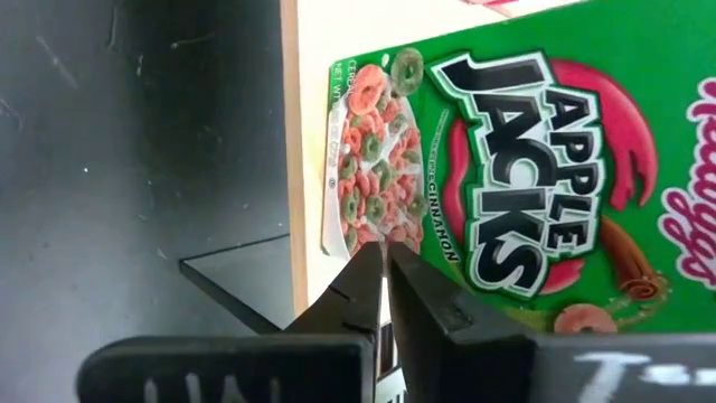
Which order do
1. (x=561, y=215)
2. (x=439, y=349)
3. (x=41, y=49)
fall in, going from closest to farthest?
(x=439, y=349) < (x=561, y=215) < (x=41, y=49)

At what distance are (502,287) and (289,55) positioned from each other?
0.10 m

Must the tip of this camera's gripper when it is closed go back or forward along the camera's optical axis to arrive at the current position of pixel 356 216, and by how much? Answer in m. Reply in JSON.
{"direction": "forward", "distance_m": 0.020}

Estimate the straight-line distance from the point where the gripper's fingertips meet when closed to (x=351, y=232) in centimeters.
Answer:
2.7

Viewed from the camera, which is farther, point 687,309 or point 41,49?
point 41,49

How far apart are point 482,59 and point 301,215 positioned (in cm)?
8.1

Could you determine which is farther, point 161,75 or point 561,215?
point 161,75

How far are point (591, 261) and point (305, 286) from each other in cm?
9.6

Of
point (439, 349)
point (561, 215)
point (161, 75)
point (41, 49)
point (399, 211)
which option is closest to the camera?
point (439, 349)

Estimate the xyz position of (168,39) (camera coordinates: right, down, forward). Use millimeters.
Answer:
(-118, -99, 226)

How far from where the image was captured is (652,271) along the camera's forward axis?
0.07m

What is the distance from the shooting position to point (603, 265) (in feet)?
0.26

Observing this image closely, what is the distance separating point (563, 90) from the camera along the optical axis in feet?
0.27

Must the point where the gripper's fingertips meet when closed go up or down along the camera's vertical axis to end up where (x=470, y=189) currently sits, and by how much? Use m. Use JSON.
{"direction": "up", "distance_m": 0.021}

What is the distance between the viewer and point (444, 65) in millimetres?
101

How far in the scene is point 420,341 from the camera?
0.07 m

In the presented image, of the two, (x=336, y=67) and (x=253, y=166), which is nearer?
(x=336, y=67)

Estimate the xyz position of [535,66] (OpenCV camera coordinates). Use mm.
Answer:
(42, -31, 84)

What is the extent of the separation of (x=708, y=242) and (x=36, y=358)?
0.29 metres

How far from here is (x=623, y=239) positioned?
0.07 m

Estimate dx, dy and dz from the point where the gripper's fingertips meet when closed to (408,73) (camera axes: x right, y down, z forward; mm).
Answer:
(5, -56, 0)

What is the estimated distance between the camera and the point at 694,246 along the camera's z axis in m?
0.07

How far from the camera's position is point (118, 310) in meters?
0.23

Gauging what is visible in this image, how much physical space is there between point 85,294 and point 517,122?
247mm

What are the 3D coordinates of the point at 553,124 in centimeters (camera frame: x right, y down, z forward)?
(4.5, -1.7, 8.3)

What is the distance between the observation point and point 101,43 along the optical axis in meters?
0.20
